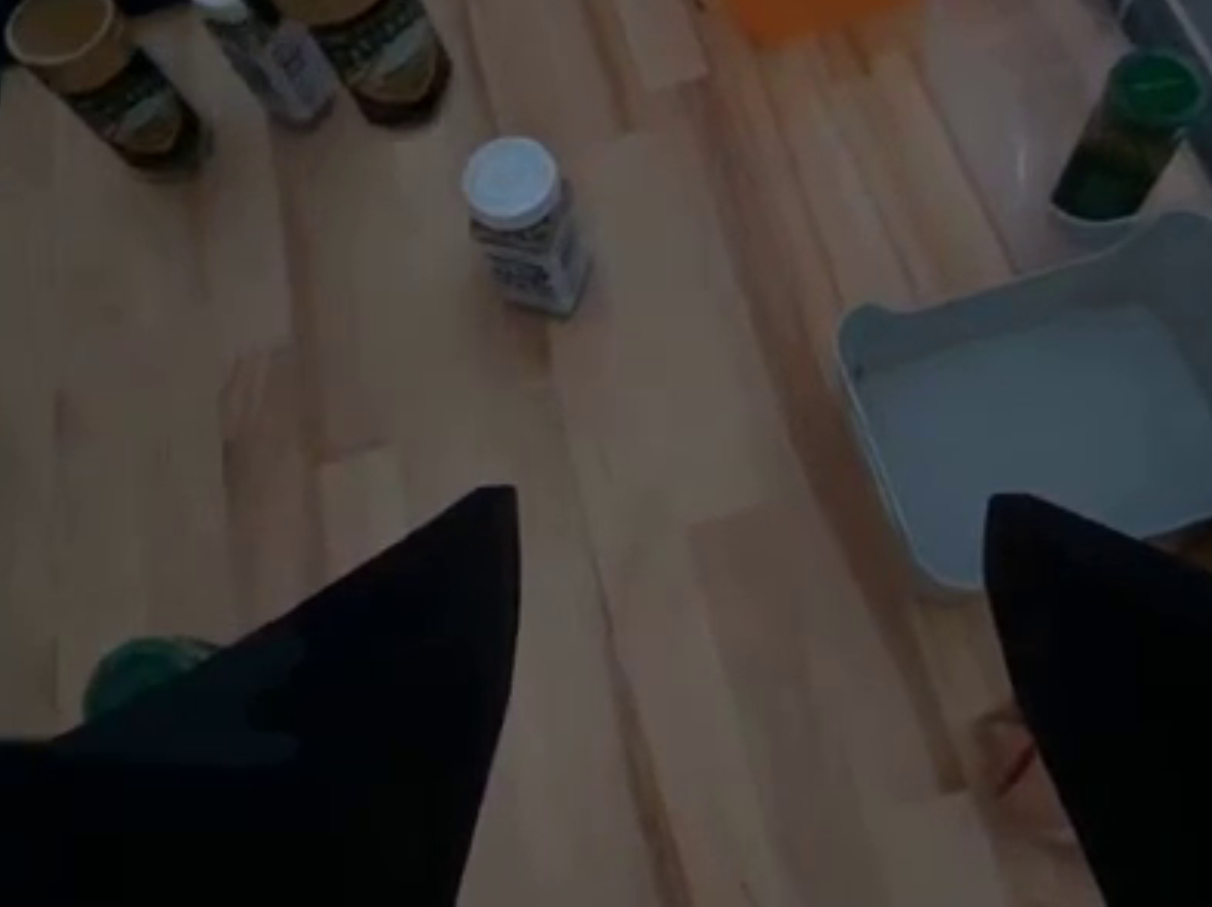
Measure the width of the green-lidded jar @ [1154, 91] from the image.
Approx. 41 mm.
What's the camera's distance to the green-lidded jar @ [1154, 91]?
Approx. 461 mm.
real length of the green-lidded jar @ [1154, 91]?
Approx. 95 mm.
